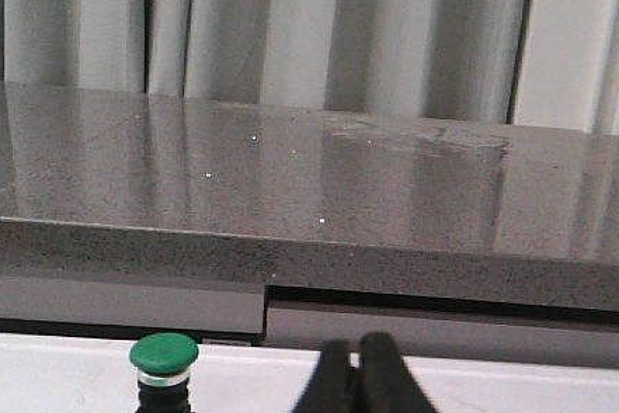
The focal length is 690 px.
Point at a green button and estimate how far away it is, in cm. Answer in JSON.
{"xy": [160, 353], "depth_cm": 39.6}
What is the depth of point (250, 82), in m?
1.168
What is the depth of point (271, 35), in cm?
114.8
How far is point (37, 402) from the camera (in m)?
0.470
